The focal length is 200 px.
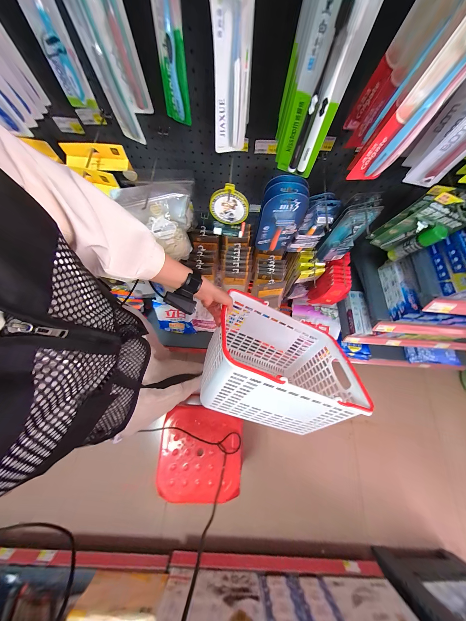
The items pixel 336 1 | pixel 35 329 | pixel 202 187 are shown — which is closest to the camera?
pixel 35 329

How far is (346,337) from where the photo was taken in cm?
89.4

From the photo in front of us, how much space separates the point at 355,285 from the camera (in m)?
0.91

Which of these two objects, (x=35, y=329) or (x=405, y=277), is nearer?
(x=35, y=329)

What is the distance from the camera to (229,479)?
0.68m

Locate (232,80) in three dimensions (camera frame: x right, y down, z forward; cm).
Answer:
(-0.1, -34.6, 30.2)

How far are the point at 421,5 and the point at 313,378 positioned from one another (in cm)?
78.1

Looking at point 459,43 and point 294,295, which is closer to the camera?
point 459,43

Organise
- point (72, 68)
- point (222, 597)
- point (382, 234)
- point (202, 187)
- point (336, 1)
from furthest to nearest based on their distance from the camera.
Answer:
1. point (222, 597)
2. point (202, 187)
3. point (382, 234)
4. point (72, 68)
5. point (336, 1)

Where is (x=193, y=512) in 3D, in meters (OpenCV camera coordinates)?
(-0.215, 1.109, 1.102)

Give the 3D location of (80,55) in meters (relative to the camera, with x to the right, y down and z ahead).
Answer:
(-0.270, -0.452, 0.356)

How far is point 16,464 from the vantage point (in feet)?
0.57

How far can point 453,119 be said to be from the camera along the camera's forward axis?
0.32 metres

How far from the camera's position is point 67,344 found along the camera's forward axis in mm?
195

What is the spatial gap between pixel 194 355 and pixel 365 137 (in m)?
1.05

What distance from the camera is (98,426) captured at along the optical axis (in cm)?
37.1

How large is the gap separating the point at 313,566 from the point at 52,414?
4.357ft

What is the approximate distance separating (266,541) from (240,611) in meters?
0.38

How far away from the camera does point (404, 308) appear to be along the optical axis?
0.65 meters

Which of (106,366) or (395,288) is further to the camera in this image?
(395,288)

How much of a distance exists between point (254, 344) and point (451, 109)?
0.67m

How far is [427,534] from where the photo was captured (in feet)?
3.68

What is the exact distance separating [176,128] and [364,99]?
404mm
